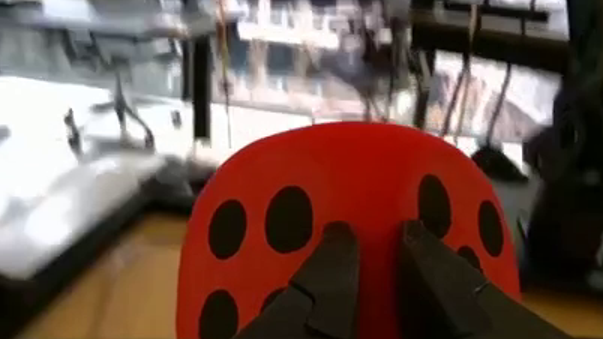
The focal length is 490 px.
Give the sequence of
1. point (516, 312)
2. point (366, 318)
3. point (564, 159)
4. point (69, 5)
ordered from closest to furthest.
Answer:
point (516, 312), point (366, 318), point (564, 159), point (69, 5)

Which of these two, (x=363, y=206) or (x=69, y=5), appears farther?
(x=69, y=5)

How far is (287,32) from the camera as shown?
9.951ft

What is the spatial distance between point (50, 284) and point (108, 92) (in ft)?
10.530

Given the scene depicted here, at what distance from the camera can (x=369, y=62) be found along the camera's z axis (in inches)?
114.60

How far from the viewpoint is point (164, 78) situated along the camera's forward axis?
3.172 meters

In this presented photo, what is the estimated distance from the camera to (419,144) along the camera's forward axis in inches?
4.42

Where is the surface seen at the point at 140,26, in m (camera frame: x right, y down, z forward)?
(-0.584, -0.520, 1.762)

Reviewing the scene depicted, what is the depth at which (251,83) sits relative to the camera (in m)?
3.192

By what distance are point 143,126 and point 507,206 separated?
106.89 inches

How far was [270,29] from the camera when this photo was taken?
3.044 m

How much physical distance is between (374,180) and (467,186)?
0.102 ft

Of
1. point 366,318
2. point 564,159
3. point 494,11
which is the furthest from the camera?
point 494,11

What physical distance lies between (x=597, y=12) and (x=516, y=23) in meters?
0.475

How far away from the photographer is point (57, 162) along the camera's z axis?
2520 millimetres

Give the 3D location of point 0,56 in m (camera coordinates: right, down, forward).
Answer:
(-2.096, -0.791, 3.406)

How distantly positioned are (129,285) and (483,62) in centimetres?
65.1

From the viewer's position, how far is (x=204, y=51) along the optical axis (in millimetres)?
1949

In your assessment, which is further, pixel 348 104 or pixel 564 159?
pixel 348 104

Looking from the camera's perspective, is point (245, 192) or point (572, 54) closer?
point (245, 192)

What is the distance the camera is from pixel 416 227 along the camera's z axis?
0.329 feet

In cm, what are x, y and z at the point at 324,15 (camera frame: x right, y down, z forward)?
(14.4, -94.4, 295.3)

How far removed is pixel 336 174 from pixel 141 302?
0.268 m
